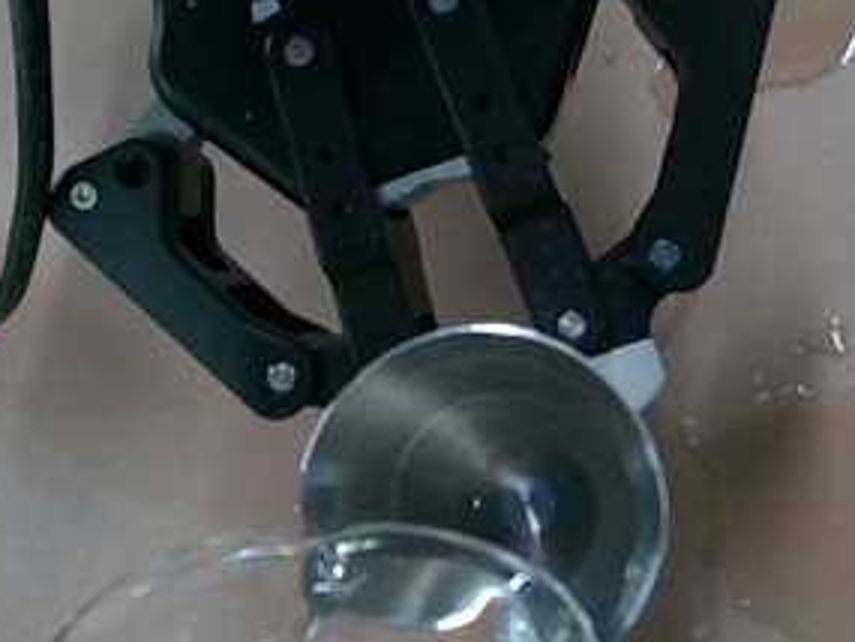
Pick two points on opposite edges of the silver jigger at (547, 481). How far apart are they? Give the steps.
Real span ≈ 4.9 cm
Edge pixels: (334, 399), (667, 527)
Span in pixels = √((667 - 334)² + (527 - 399)²) = 357 px
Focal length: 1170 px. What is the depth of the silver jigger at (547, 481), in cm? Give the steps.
Distance from the camera = focal length · real span / span in pixels = 1170 · 4.9 / 357 = 16.1 cm
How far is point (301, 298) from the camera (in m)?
0.369
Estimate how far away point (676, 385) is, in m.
0.288
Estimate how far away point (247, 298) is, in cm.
21.1
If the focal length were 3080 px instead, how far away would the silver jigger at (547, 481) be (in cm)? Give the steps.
Distance from the camera = focal length · real span / span in pixels = 3080 · 4.9 / 357 = 42.3 cm
